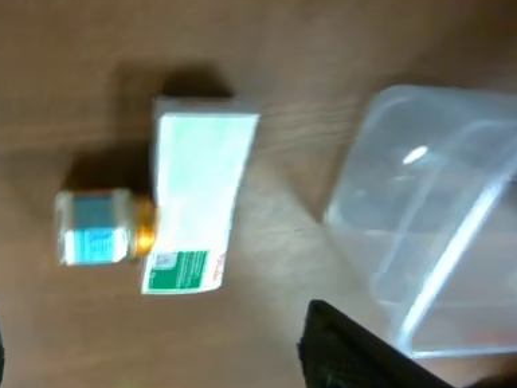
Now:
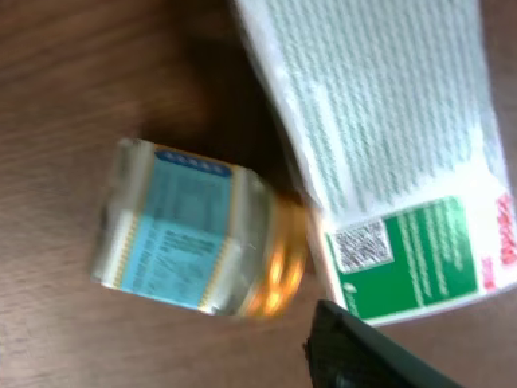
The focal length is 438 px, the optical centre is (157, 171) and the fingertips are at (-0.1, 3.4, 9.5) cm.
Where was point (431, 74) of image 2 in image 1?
[215, 201]
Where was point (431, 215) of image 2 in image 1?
[195, 255]
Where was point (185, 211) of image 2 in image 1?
[94, 221]
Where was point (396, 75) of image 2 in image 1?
[203, 199]
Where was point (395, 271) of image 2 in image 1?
[173, 272]
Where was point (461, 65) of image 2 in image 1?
[226, 201]
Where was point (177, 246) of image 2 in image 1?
[92, 240]
